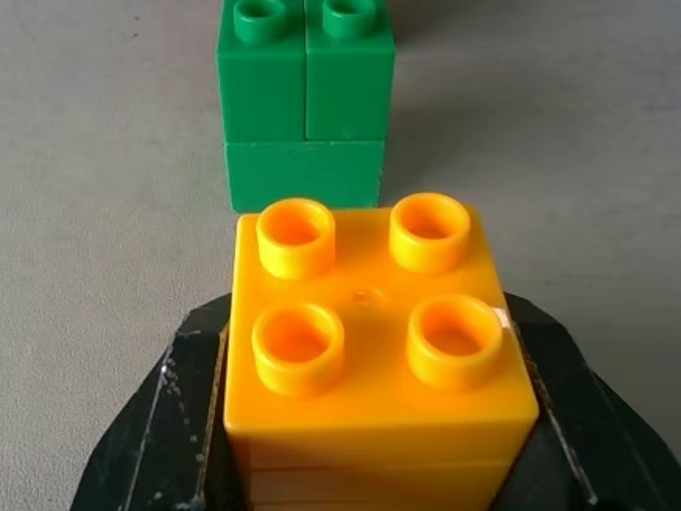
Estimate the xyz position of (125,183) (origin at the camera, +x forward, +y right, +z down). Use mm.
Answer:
(139, -50, -17)

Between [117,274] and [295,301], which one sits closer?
[295,301]

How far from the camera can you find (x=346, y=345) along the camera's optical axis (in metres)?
0.069

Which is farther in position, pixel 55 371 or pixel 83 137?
pixel 83 137

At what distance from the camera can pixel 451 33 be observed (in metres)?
0.184

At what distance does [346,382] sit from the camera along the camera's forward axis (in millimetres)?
66

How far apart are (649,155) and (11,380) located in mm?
145

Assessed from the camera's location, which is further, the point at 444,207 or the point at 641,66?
the point at 641,66

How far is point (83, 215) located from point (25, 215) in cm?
1.3

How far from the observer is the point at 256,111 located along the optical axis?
0.119 meters

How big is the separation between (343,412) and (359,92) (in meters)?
0.071

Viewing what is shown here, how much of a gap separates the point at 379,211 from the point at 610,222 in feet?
0.226

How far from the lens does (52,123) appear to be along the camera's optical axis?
153mm

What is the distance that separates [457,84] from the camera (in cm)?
16.6

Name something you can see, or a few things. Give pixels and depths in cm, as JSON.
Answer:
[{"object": "yellow cube", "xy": [376, 368], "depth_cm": 6.7}]

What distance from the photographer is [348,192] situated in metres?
0.135

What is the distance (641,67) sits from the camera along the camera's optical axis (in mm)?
175

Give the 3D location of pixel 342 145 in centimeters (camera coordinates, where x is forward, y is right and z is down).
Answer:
(12.6, 0.0, -2.2)
